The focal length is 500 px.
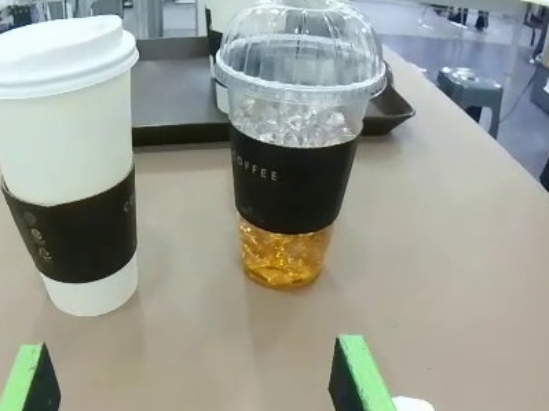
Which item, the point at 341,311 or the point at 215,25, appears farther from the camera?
the point at 215,25

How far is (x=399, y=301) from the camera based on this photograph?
1.047ft

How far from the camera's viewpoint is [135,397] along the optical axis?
9.68 inches

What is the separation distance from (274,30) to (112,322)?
0.194 meters

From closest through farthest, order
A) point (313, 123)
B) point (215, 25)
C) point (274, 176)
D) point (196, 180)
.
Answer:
1. point (313, 123)
2. point (274, 176)
3. point (196, 180)
4. point (215, 25)

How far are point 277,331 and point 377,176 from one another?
8.10 inches

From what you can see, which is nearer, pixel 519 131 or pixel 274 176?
pixel 274 176

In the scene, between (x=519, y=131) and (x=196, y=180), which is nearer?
(x=196, y=180)

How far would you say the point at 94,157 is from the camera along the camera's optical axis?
22.8 centimetres

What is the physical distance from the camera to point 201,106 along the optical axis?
546 mm

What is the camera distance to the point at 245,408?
0.810 feet

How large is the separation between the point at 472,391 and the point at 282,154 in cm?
17.3

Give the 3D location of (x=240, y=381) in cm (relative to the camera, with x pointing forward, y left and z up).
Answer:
(26.1, 1.8, -9.6)

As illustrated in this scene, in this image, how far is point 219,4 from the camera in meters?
0.464

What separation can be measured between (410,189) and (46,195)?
310mm

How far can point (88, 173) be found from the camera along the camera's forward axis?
0.230 meters

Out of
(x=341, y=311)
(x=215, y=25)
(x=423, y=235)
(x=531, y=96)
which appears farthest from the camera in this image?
(x=531, y=96)

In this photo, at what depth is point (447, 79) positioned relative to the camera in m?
2.121

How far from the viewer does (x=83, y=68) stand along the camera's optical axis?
0.197 meters

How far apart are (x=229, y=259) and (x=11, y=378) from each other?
9.78 inches

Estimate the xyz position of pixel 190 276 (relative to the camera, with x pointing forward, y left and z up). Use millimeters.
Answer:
(327, 56, -48)

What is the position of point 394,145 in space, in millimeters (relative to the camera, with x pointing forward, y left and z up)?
(501, -124, 62)

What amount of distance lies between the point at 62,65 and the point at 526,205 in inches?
15.73
